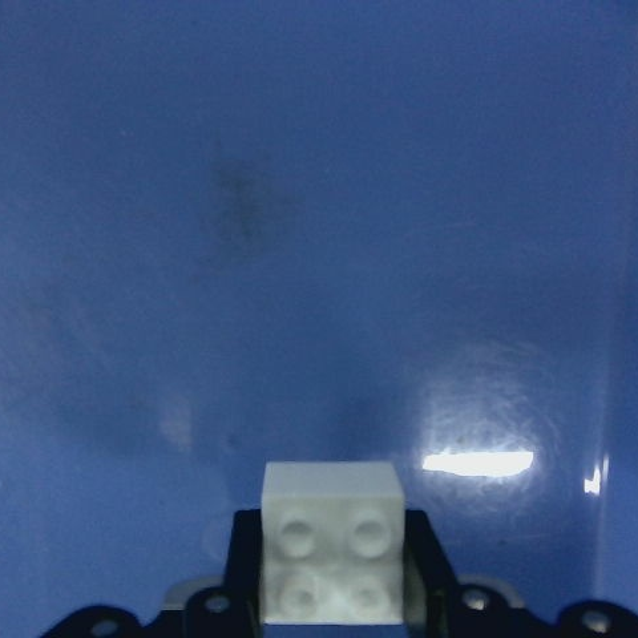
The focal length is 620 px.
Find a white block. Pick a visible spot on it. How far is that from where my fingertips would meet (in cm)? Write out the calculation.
Where the fingertips would meet: at (335, 542), depth ~ 16.0 cm
White block: at (332, 517), depth ~ 13.5 cm
Forward = object depth - fingertip depth = 13.5 - 16.0 = -2.5 cm
Right of the fingertips ~ -0.3 cm
Down from the fingertips ~ -1.4 cm
Total distance = sqrt(forward**2 + right**2 + down**2) = sqrt((-2.5)**2 + (-0.3)**2 + (-1.4)**2) = 2.9 cm
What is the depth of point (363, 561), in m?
0.136
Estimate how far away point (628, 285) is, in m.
0.176
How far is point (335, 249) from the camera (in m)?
0.176
